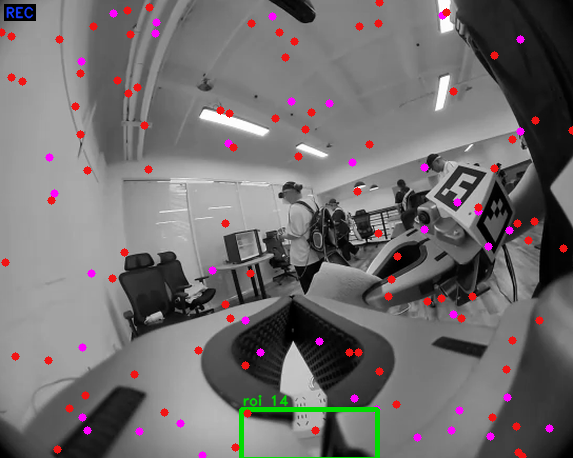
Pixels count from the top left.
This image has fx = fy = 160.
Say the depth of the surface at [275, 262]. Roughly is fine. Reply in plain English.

350 centimetres or so.

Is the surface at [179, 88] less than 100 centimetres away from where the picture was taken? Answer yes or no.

no

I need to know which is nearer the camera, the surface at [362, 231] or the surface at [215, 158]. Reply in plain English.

Pretty sure it's the surface at [215, 158].

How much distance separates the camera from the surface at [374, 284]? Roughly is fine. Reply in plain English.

It's about 17 centimetres away.

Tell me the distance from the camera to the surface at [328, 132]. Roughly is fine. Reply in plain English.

Its depth is about 428 centimetres.

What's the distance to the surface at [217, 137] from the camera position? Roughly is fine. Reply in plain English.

The depth is 312 centimetres.

